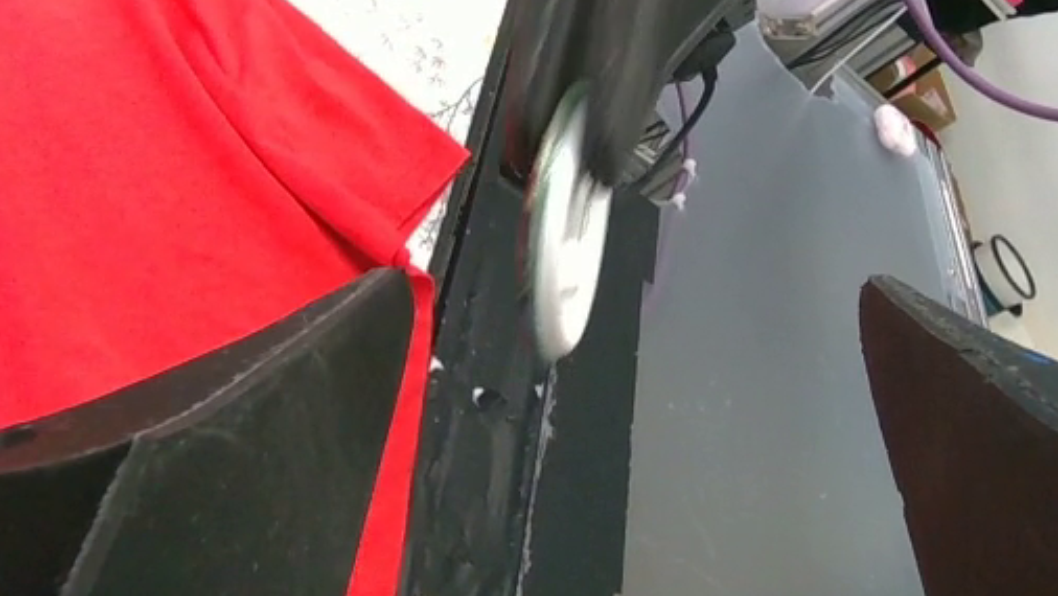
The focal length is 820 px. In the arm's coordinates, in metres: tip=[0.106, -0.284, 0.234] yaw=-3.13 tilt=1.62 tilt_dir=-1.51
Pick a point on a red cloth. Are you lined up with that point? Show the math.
Red cloth: pixel (199, 166)
Where the gripper would land if lowered vertically: (212, 576)
Error right in the image ≈ -0.061 m
Error up in the image ≈ 0.142 m
Image right, in the arm's axes = (cos(yaw), sin(yaw)) = (cos(-3.13), sin(-3.13)) = (-1.000, -0.012)
Image up, in the arm's axes = (-sin(yaw), cos(yaw)) = (0.012, -1.000)
Move = error right × image right + error up × image up = -0.061 × (-1.000, -0.012) + 0.142 × (0.012, -1.000) = (0.063, -0.141) m
Target = tip + move = (0.106, -0.284) + (0.063, -0.141) = (0.169, -0.425) m
Distance to move = √(0.063² + (-0.141)²) = 0.154 m
Lined up (within 0.02 m)? 0.154 ≥ 0.02, so no
